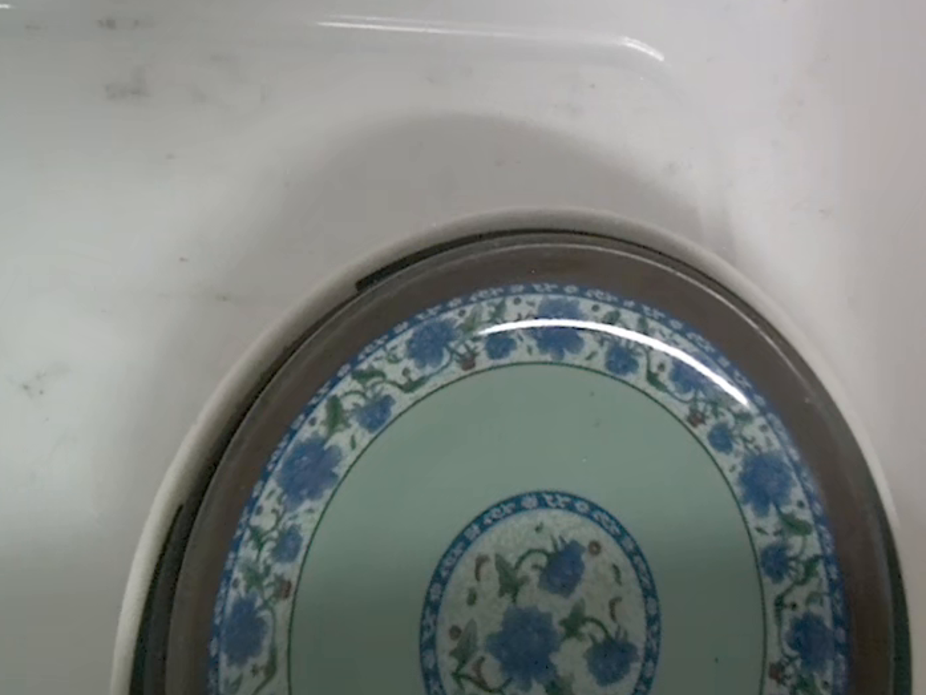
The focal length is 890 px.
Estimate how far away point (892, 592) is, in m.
0.205
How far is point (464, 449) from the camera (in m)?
0.188
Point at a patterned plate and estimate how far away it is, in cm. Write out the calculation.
Pixel: (532, 638)
Endpoints: (165, 645), (897, 645)
Size in pixels = 897 - 165 = 732 px
Physical size: about 15.6 cm
Depth = focal length * physical size / size in pixels = 890 * 15.6 / 732 = 19.0 cm
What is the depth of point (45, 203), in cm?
18.4
